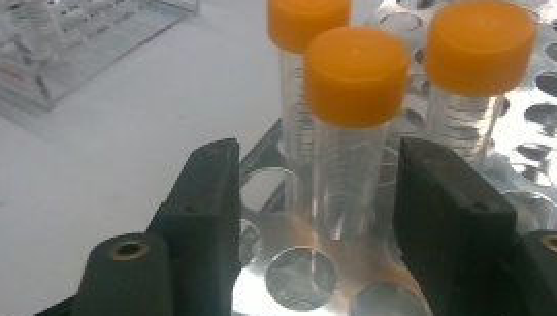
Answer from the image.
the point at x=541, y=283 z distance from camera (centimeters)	6.2
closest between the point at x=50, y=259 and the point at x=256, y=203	point at x=256, y=203
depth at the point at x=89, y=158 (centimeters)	26.6
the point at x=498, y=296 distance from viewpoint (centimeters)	7.4
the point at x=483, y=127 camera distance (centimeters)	9.4
